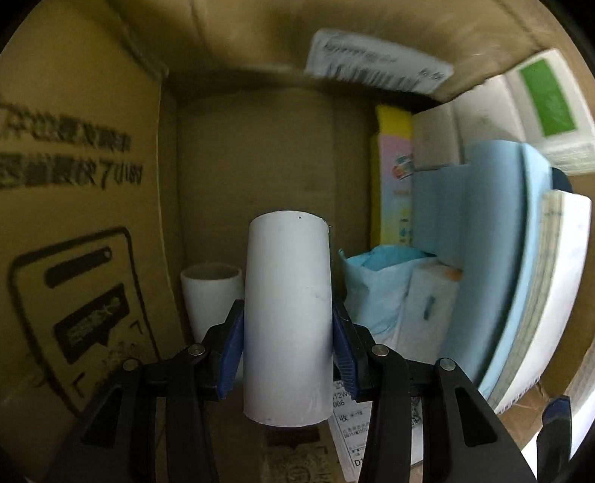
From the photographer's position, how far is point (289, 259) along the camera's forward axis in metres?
0.10

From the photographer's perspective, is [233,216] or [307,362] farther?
[233,216]

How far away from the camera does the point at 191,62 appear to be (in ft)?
0.32

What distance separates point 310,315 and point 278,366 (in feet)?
0.08

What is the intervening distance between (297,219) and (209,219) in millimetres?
96

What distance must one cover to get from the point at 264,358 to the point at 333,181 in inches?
5.59

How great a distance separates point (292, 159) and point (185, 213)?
9.5 centimetres

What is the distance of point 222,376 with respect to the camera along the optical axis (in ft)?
0.21

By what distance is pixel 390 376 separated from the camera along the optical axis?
0.06 m

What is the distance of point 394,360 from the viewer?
70 millimetres

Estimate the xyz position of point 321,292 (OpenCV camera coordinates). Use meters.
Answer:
(0.011, 0.023, 0.101)

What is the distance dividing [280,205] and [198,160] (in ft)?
0.25

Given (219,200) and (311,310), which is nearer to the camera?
(311,310)

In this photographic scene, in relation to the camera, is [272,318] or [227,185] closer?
[272,318]

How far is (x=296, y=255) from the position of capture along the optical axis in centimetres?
10.2

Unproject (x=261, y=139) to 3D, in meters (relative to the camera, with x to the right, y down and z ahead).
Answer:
(-0.028, -0.079, 0.167)

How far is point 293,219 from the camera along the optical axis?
10.8 centimetres

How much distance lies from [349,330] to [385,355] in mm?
21

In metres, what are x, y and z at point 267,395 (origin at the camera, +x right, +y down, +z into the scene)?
(-0.013, 0.066, 0.083)

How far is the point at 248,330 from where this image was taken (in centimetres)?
9.8

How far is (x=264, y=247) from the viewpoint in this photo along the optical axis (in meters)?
0.11
